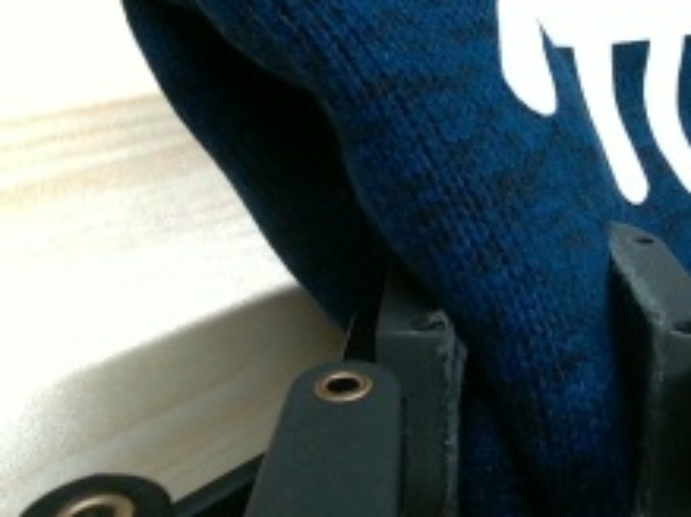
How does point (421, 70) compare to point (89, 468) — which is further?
point (89, 468)

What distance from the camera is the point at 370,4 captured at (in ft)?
0.252

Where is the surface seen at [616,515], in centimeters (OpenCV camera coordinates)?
(3.3, 3.1, 7.9)

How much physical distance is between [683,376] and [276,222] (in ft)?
0.196

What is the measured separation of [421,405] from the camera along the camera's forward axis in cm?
7.8

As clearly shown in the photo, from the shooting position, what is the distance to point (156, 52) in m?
0.096

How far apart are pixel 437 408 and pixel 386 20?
0.045 meters

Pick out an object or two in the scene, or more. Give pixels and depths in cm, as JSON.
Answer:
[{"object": "cloth", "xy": [553, 96], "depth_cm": 9.0}]

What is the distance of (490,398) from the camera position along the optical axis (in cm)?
8.2

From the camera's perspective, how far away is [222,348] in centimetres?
15.8

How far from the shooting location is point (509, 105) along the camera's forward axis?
82mm

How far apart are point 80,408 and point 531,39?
0.108m

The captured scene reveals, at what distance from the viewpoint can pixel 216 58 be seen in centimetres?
9.7

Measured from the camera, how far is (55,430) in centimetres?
13.8

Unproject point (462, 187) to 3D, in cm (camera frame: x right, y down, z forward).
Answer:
(1.3, -0.8, 7.6)

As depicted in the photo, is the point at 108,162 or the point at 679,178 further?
the point at 108,162

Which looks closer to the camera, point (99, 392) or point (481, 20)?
point (481, 20)

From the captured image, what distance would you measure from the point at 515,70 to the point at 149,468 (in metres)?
0.102
